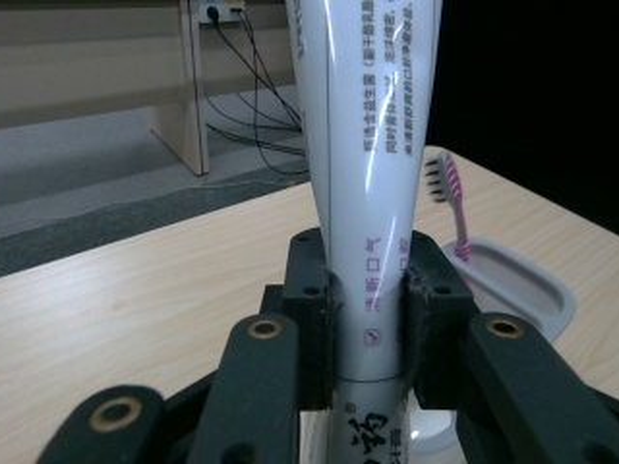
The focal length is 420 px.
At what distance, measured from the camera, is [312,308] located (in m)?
0.074

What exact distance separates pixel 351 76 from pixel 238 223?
386 mm

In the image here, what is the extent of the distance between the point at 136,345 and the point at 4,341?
94mm

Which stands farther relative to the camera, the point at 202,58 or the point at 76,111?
the point at 202,58

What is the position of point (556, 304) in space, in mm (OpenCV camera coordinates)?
(136, 40, 225)

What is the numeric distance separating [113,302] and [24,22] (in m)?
1.331

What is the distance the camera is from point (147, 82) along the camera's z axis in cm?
155.3

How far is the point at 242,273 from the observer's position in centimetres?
39.1

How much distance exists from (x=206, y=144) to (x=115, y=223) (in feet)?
1.663

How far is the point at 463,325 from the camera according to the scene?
2.91 inches

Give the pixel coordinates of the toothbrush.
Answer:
(451, 203)

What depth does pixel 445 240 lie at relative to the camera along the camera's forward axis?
0.457 meters

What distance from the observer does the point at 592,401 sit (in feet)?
0.171

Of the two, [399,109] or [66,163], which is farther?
[66,163]

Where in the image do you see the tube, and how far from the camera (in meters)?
(364, 182), 0.083 meters

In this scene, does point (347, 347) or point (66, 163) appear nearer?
point (347, 347)

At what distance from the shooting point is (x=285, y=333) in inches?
2.66

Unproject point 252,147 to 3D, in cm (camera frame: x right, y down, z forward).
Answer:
(-28.4, -42.1, 210.8)

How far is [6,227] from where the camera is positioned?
1.505 metres
